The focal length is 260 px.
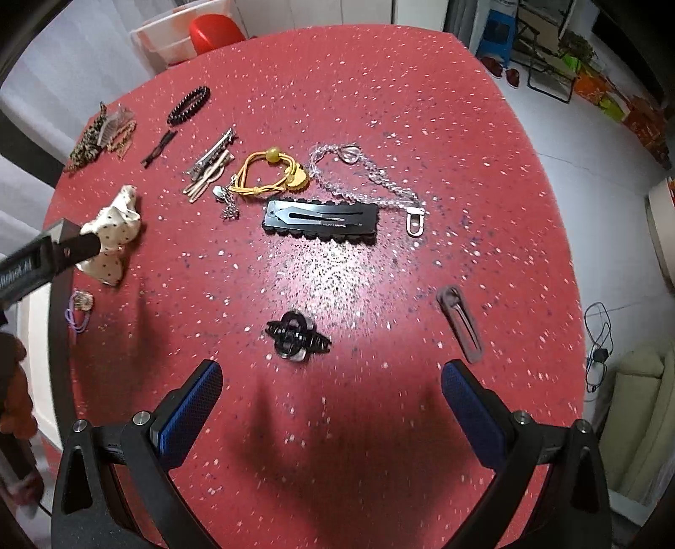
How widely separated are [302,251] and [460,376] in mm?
128

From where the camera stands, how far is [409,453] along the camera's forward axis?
146 millimetres

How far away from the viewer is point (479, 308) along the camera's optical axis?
0.160m

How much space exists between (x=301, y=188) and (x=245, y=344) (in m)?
0.120

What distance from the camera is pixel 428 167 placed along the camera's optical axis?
0.183 metres

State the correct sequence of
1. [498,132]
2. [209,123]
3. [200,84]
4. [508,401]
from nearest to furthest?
[508,401] < [498,132] < [209,123] < [200,84]

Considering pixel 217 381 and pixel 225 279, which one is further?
pixel 225 279

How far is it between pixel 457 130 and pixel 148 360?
34.1cm

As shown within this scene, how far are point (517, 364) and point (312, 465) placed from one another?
16.4cm

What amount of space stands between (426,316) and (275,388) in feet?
0.364

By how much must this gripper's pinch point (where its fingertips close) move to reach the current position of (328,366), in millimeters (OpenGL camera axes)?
(-2, -13, -33)

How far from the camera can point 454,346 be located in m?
0.158

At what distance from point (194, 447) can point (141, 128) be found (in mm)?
388

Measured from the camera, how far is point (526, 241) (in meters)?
0.166

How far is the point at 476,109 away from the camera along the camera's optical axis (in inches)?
7.71

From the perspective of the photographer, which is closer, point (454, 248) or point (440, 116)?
point (454, 248)

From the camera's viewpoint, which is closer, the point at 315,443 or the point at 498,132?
the point at 315,443

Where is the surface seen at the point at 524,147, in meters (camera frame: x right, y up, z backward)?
(0.201, 0.147, -0.183)

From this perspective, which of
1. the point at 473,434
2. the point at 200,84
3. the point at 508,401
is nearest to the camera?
the point at 473,434

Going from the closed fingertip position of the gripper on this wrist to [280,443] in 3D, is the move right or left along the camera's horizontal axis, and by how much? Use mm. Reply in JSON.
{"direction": "left", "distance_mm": 35}

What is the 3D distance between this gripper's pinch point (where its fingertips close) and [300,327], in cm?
2.9

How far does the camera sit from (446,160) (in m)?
0.183

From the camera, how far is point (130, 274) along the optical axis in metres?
0.189

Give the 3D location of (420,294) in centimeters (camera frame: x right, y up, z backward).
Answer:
(6.0, -0.4, -16.6)

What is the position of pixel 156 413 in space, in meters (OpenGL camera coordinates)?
(-0.060, -0.043, -0.067)

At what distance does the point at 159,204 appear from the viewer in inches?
7.89

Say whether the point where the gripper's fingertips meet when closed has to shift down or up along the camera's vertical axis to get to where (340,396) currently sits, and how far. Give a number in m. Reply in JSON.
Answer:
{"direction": "down", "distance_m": 0.033}
